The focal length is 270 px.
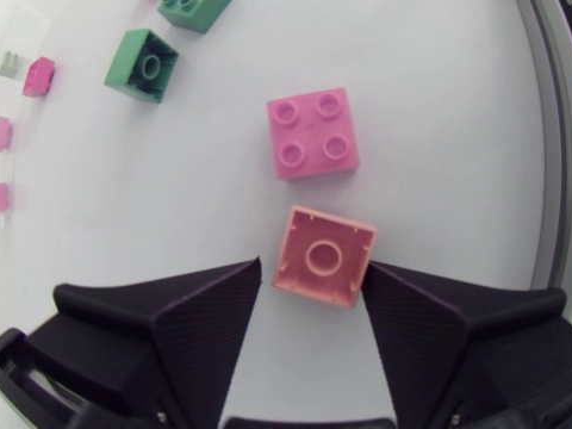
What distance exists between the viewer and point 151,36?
10.1 centimetres

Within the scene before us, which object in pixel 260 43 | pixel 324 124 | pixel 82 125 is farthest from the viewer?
pixel 82 125

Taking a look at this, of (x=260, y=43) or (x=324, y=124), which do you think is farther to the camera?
(x=260, y=43)

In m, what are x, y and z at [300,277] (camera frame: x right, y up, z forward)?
(0.006, -0.024, 0.103)

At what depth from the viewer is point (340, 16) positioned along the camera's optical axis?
4.23 inches

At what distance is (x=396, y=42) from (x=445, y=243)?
99mm

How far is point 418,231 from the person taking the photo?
0.109 m

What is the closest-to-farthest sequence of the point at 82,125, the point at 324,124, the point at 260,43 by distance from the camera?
the point at 324,124 < the point at 260,43 < the point at 82,125

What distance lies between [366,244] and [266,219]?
47 millimetres

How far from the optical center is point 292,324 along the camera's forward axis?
0.403 ft

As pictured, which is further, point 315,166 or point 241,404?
point 241,404

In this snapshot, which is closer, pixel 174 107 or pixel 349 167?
pixel 349 167

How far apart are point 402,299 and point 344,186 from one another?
59 mm

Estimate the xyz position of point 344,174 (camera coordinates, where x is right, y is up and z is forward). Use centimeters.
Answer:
(2.5, 1.7, 11.3)

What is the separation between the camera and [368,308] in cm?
9.5

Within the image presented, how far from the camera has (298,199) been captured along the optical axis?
0.118 meters

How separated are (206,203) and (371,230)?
7.7 cm

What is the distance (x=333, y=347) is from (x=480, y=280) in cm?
8.0

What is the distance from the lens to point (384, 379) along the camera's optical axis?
0.116 m

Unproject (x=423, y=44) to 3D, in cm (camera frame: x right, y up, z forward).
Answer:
(6.6, 8.3, 10.1)

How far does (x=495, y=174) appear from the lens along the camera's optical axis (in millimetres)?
99

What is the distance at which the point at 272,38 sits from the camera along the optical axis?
11.5cm

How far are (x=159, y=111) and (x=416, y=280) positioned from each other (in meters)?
0.145
